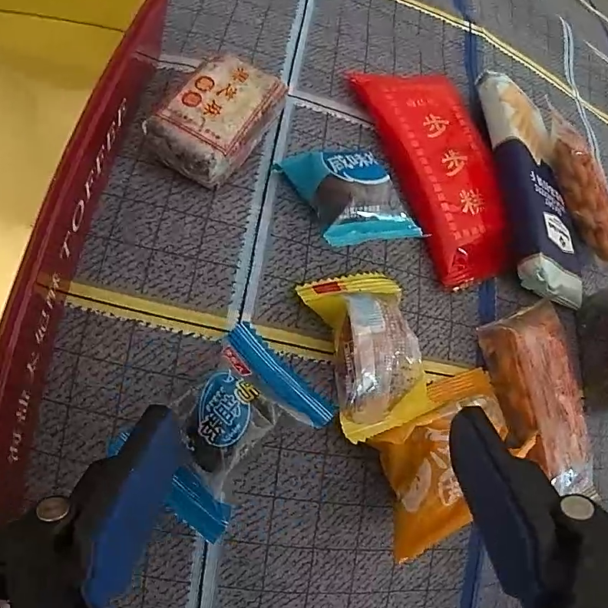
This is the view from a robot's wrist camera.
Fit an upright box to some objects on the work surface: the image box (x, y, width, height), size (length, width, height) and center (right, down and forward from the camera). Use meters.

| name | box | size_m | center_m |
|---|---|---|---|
| yellow snack packet | [296, 273, 133, 171] | [0.059, 0.036, 0.023] | [0.023, 0.018, 0.172] |
| blue snack wrapper | [277, 149, 145, 97] | [0.048, 0.036, 0.026] | [0.016, -0.041, 0.184] |

